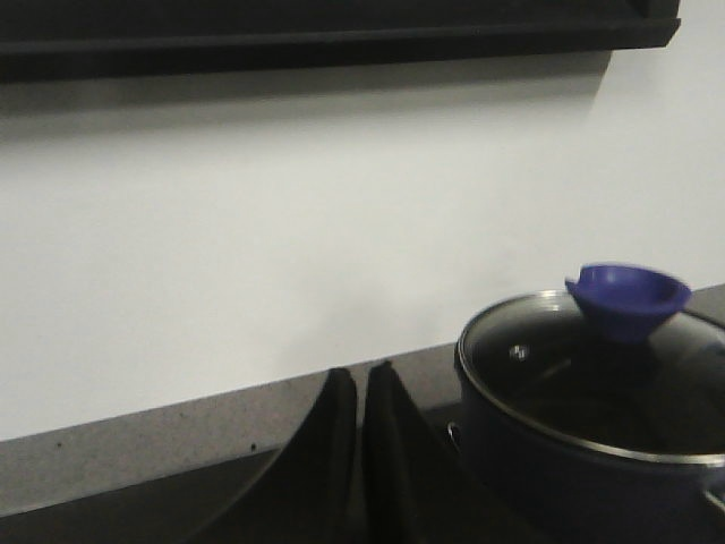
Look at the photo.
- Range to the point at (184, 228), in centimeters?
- 46.6 cm
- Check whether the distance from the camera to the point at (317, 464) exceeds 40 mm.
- Yes
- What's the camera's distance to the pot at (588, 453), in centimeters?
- 24.4 cm
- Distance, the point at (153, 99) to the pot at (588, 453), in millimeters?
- 374 mm
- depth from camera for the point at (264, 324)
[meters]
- 0.527 m
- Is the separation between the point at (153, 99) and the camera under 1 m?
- Yes
